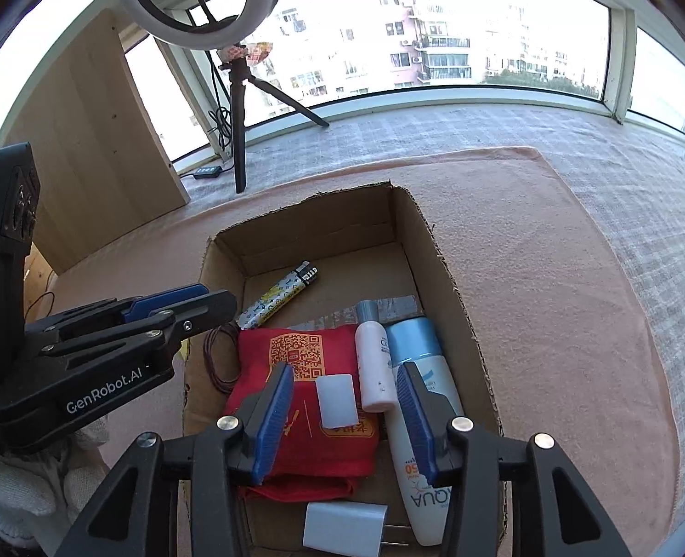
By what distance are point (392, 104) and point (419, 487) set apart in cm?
52.3

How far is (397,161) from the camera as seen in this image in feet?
1.08

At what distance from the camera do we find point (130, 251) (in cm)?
38.8

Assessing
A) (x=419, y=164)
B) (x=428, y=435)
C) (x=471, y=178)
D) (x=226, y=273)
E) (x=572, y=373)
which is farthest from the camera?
(x=419, y=164)

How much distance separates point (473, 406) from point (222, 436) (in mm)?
123

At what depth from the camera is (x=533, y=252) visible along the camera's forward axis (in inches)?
8.64

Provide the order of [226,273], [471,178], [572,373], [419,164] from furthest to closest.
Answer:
1. [419,164]
2. [471,178]
3. [226,273]
4. [572,373]

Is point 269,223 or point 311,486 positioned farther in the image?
point 269,223

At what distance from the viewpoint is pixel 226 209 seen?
1.179 feet

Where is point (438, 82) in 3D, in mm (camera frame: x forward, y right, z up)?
(422, 179, 375)

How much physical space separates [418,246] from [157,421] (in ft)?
0.93

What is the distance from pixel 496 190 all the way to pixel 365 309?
0.21 meters

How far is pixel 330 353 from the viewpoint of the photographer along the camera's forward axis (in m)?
0.17

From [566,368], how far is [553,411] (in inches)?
1.41

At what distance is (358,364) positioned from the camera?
159 mm

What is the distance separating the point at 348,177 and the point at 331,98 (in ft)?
0.80

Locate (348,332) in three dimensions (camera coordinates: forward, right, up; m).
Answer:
(0.184, 0.004, -0.036)

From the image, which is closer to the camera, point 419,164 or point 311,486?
point 311,486

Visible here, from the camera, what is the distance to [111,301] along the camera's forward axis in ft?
0.44

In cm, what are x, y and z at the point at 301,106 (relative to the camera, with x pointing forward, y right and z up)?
(39.2, -6.5, 27.7)

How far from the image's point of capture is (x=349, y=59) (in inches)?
15.64

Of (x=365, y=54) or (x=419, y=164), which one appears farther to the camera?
(x=365, y=54)

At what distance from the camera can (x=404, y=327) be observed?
0.18 meters
